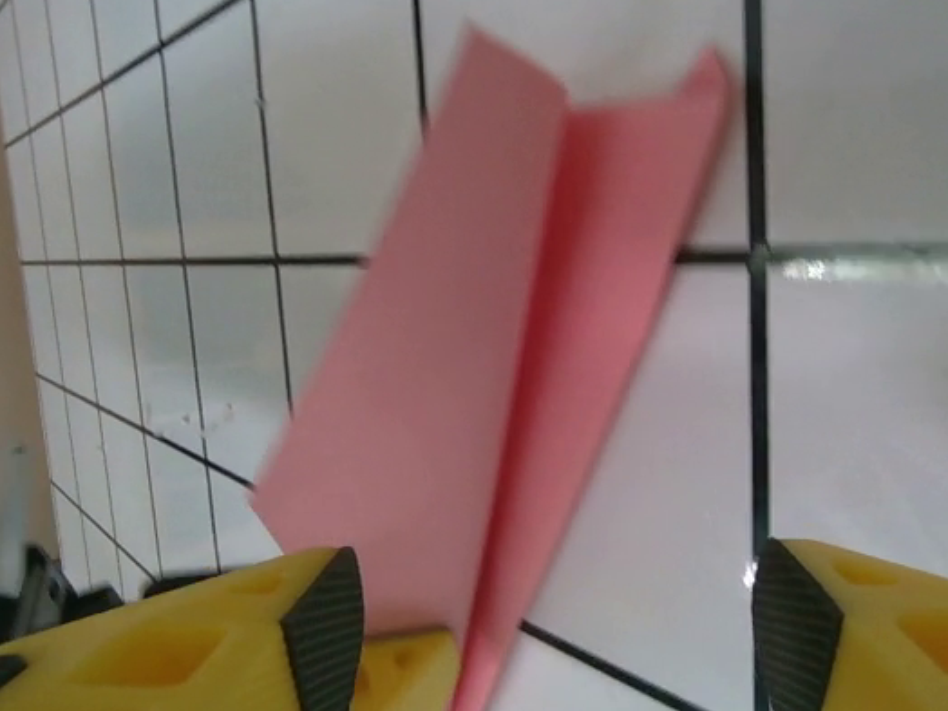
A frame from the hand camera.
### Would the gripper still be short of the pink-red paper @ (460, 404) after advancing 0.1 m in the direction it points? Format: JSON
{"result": false}

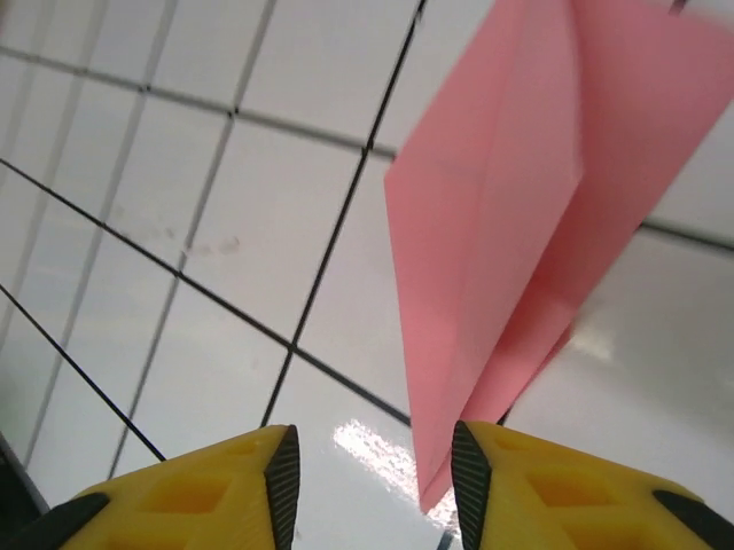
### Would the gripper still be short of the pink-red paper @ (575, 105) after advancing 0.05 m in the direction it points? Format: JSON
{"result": true}

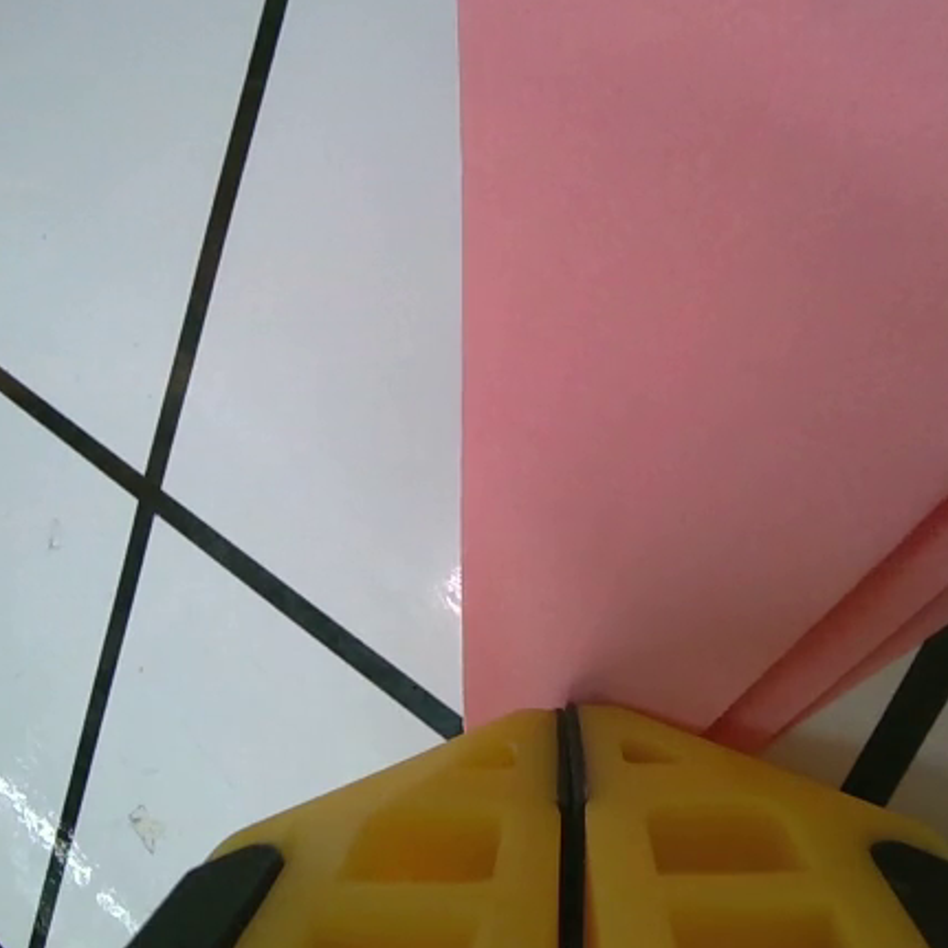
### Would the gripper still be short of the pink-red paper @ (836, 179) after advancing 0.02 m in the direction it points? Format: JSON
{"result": false}

